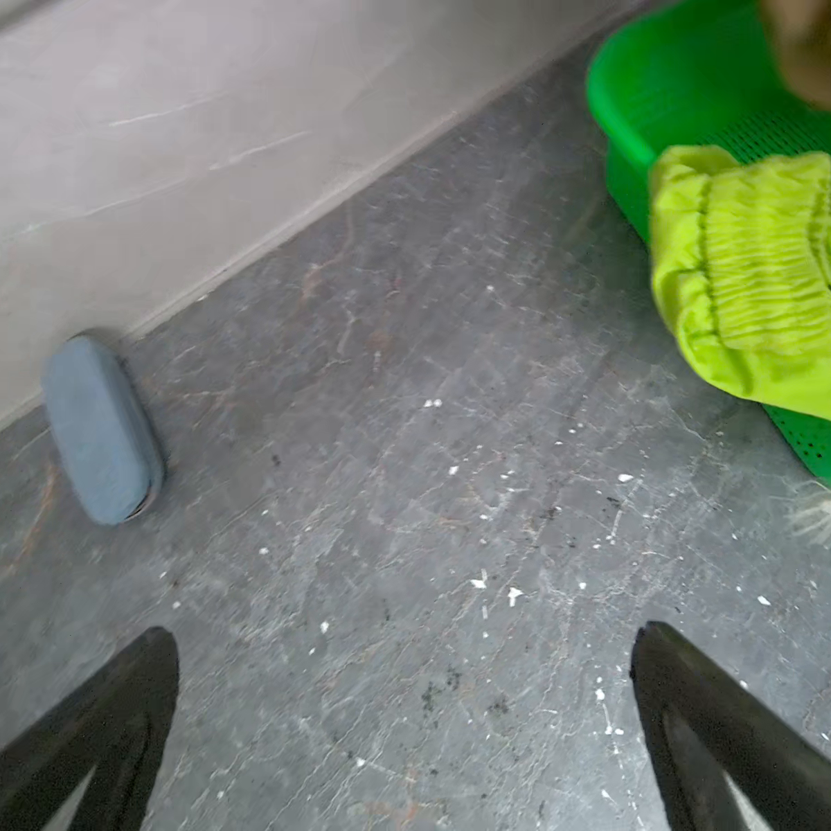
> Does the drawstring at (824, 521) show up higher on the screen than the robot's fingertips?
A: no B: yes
B
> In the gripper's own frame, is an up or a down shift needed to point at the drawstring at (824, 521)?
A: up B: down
B
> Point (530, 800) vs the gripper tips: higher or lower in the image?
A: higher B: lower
B
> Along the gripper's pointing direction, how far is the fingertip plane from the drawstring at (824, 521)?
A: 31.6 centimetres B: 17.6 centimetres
B
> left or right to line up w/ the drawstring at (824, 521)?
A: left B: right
B
